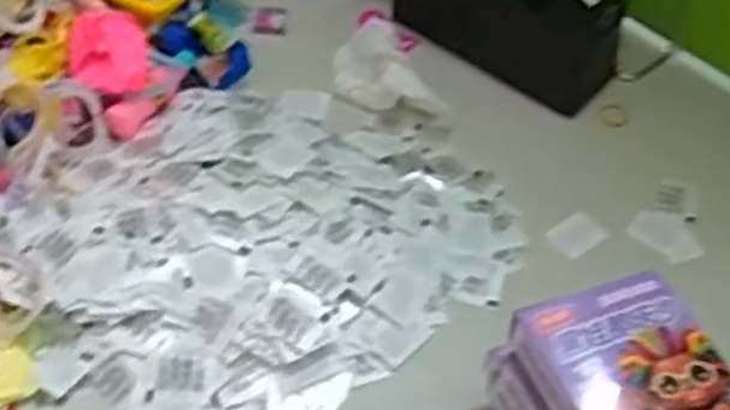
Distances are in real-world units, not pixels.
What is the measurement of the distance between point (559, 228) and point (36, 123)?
30.4 cm

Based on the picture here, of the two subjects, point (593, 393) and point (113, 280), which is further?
point (113, 280)

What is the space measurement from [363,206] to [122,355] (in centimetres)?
15.1

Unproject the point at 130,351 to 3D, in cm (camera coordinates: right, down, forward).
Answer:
(-11.7, 7.3, 46.2)

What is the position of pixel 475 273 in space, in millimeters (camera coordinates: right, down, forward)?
(61, 38, 516)

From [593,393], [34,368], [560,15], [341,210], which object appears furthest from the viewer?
[560,15]

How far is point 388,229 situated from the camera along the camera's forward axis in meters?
0.52

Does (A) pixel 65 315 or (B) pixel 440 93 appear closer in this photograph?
(A) pixel 65 315

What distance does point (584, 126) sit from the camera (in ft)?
1.97

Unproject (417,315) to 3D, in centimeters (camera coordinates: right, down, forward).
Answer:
(2.8, 5.8, 49.1)

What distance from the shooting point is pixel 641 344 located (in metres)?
0.36

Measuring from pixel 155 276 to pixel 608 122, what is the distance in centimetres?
30.8

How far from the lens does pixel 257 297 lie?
0.47 m

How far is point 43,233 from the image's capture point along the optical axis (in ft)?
1.60

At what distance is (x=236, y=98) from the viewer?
56.9cm

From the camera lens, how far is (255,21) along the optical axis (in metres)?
0.64

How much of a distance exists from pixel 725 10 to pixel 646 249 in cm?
31.0

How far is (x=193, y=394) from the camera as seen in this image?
454 mm

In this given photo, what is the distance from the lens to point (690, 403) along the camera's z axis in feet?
1.12

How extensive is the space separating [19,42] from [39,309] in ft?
0.57

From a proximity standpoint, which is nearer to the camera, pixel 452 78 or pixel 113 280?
pixel 113 280

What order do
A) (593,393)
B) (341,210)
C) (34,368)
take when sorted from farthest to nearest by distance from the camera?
1. (341,210)
2. (34,368)
3. (593,393)

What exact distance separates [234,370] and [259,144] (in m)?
0.13
